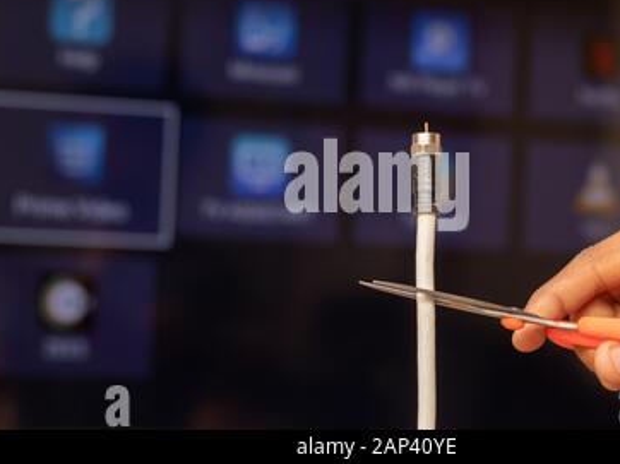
(1) Report the point-to-point distance between the white cable sheath at pixel (x=425, y=321) and the cable connector at pixel (x=425, y=172). [millimetres] Digits only.
Solution: 55
(2) Report the point-to-point distance between the scissors at pixel (x=567, y=329) and the metal scissor blade at pixel (x=466, y=303). [millimetres] Digits only.
Solution: 42
(3) Report the point-to-point distance between the spot at (x=375, y=372) and the spot at (x=562, y=43). [millimetres] Digits only.
Solution: 195
(4) Report the point-to-point distance between the spot at (x=160, y=386) and the spot at (x=235, y=178). [millimetres] Digits only.
Solution: 109
(5) the cable connector at pixel (x=425, y=172) further than 300 mm from cam
Reply YES or NO.
Solution: YES.
(6) Which is farther away in this picture, the white cable sheath at pixel (x=425, y=321) or the spot at (x=562, y=43)?
Solution: spot at (x=562, y=43)
(7) What depth would a depth sensor at the camera report for the metal scissor blade at pixel (x=466, y=303), in millimetres? Digits only.
Solution: 799
